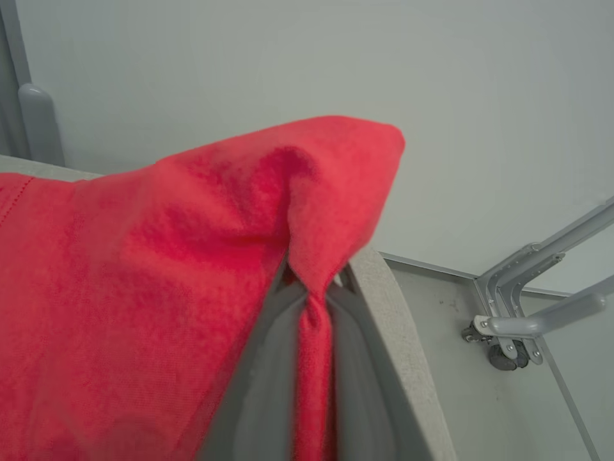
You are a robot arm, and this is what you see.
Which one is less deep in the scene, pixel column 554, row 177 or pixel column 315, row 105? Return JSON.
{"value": "pixel column 315, row 105"}

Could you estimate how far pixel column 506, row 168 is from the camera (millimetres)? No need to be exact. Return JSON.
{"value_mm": 527}

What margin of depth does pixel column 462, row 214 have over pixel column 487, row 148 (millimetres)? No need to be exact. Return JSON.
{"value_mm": 117}

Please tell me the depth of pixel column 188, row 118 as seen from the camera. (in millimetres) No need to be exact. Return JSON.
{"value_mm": 439}

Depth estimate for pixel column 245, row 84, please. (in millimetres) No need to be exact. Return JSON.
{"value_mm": 405}

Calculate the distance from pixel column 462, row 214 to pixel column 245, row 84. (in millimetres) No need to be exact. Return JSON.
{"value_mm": 470}

